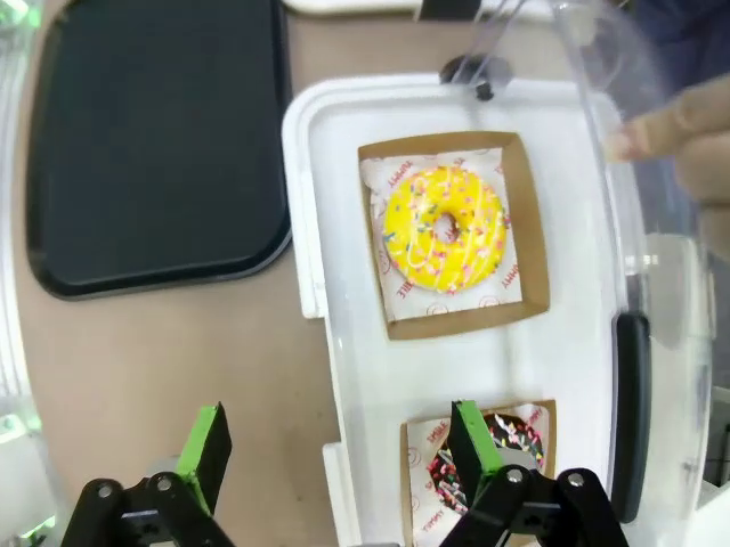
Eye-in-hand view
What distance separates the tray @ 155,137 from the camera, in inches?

Estimated at 12.2 inches.

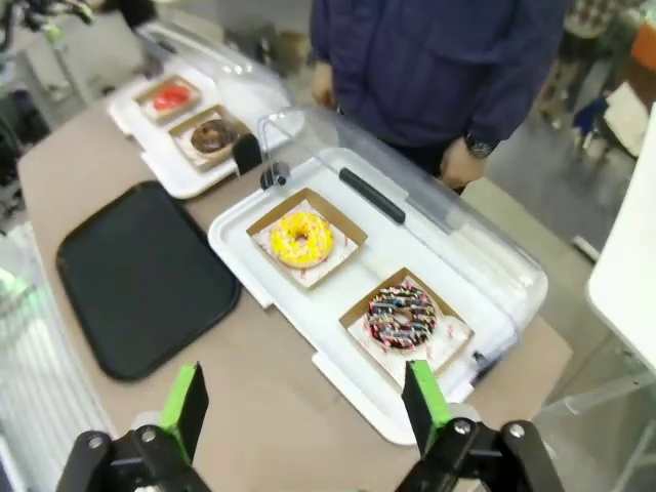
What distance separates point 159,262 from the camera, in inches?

Estimated at 22.4 inches.

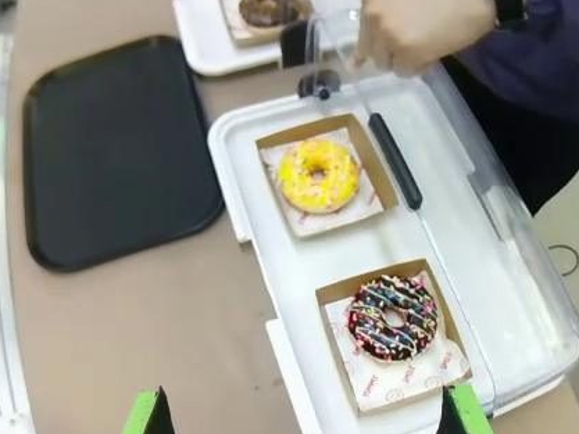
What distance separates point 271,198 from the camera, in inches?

Estimated at 23.4 inches.

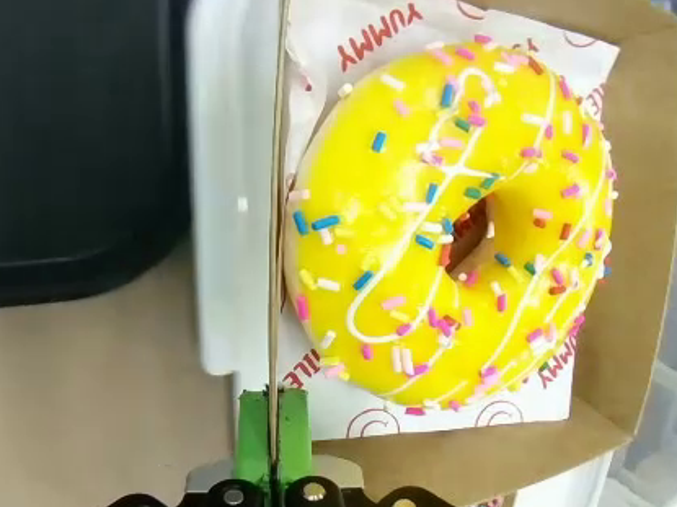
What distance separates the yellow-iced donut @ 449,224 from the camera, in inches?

Estimated at 4.6 inches.

